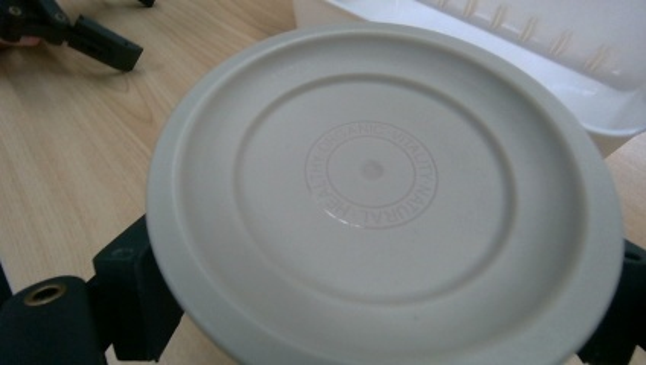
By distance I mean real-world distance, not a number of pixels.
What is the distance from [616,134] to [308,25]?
18.1 cm

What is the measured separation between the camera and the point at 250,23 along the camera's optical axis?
280 mm

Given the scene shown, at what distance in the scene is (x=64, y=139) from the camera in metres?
0.208

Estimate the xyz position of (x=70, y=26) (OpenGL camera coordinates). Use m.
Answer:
(-0.162, 0.100, -0.211)

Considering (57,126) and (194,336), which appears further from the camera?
(57,126)

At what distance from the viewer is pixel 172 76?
0.242 metres

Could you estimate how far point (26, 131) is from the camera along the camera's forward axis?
21.3cm

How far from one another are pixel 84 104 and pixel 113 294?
217 millimetres

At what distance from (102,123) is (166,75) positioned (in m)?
0.057

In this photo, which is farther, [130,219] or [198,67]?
[198,67]

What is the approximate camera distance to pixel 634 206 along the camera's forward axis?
175mm

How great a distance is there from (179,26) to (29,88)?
11.8 cm

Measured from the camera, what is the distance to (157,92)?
232mm

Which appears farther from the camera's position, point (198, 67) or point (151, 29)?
point (151, 29)

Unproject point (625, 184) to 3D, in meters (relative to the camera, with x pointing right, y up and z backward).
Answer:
(0.168, -0.001, -0.182)

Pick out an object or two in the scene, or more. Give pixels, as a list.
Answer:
- round grey lid (381,189)

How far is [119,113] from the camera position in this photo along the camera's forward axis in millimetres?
221

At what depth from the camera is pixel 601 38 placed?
0.220m
